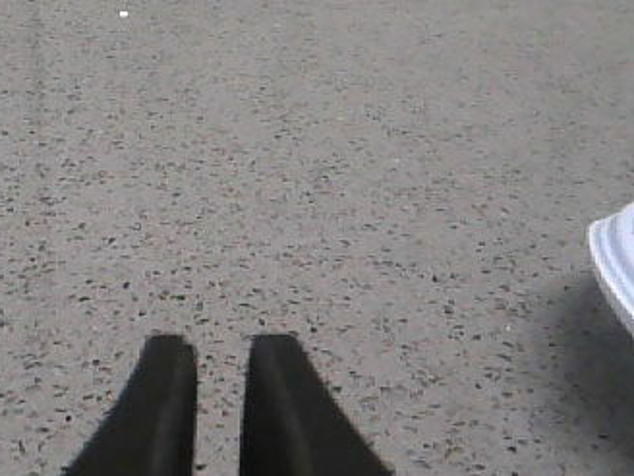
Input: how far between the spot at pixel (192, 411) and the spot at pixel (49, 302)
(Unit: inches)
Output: 6.5
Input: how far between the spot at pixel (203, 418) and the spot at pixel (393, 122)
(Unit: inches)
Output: 7.2
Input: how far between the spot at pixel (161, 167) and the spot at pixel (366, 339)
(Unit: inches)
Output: 4.1
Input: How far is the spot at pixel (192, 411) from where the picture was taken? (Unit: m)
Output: 0.095
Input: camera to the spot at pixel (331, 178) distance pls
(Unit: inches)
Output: 12.9
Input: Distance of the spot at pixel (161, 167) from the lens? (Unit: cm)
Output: 31.9
